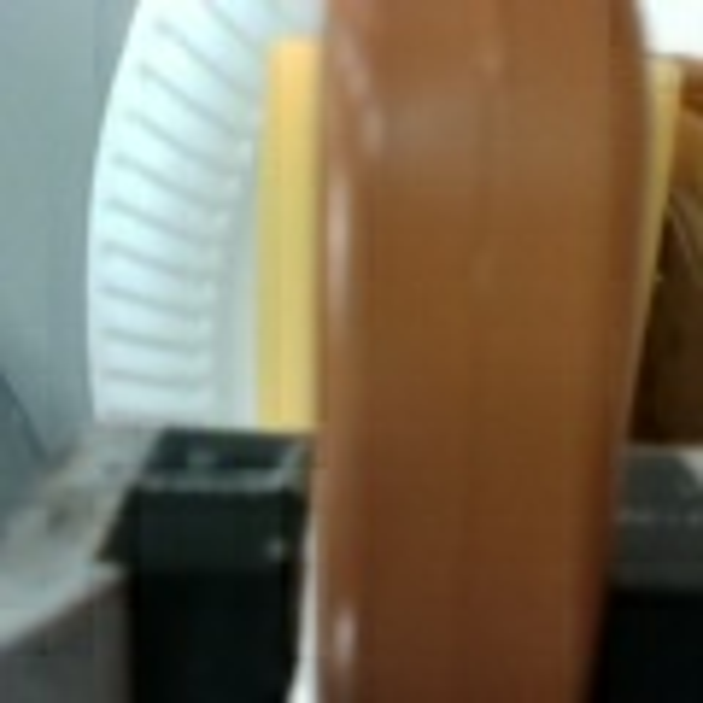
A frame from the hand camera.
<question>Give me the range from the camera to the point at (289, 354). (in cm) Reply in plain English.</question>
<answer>Relative to the camera, the point at (289, 354) sits at a depth of 12.1 centimeters.</answer>
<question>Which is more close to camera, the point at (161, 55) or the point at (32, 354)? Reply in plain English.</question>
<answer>Of the point at (161, 55) and the point at (32, 354), nearest the camera position is the point at (161, 55).</answer>
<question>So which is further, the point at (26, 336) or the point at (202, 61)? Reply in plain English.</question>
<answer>In this photo, of the point at (26, 336) and the point at (202, 61), the more distant one is the point at (26, 336).</answer>
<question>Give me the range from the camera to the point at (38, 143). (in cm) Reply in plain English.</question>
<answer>From the viewpoint of this photo, the point at (38, 143) is 22.0 centimeters away.</answer>
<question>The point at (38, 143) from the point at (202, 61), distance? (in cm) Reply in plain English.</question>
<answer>Straight-line distance, the point at (38, 143) to the point at (202, 61): 8.4 centimeters.</answer>
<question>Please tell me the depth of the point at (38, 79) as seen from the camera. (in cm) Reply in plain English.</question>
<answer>The point at (38, 79) lies at roughly 21.5 centimeters from the camera.</answer>
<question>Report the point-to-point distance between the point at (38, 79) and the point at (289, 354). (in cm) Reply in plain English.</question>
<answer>distance from the point at (38, 79) to the point at (289, 354) is roughly 13.6 centimeters</answer>
